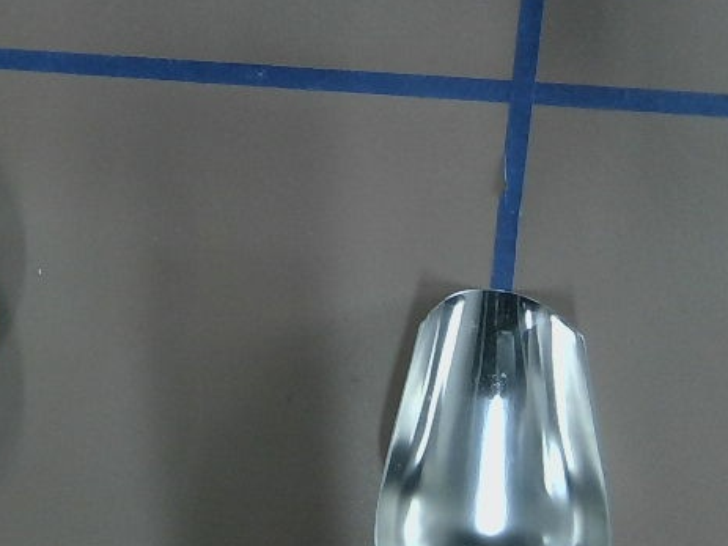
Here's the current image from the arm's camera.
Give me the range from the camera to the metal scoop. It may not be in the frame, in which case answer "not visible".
32.3 cm

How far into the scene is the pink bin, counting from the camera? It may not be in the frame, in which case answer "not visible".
not visible

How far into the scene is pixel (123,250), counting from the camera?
34.2 cm

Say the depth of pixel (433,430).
32.6 cm

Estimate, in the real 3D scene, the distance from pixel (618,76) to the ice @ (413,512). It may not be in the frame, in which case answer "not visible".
not visible

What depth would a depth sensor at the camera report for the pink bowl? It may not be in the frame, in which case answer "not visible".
not visible

